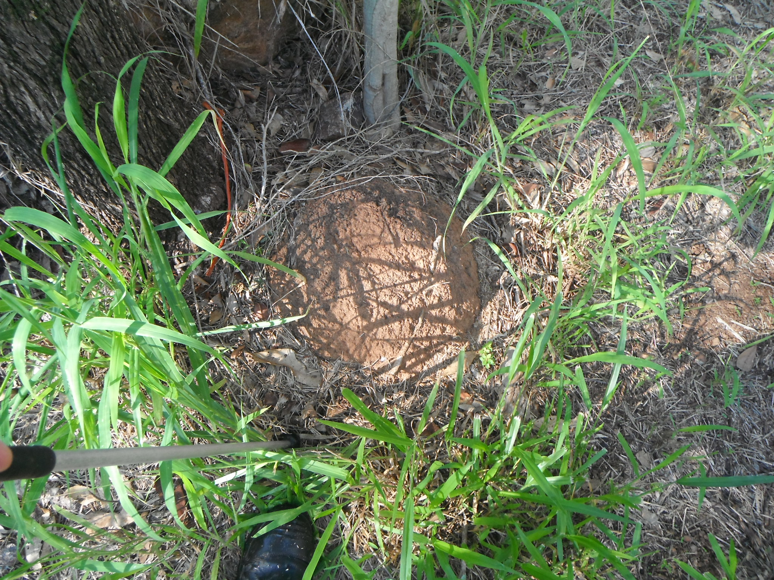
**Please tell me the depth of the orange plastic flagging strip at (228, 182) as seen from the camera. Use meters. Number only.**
0.778

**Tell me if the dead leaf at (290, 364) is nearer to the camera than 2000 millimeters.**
yes

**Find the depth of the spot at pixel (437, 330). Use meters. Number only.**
0.742

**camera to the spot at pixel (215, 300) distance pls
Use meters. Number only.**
0.755

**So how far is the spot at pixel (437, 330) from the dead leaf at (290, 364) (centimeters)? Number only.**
21.0

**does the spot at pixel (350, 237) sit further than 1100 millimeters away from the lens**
no

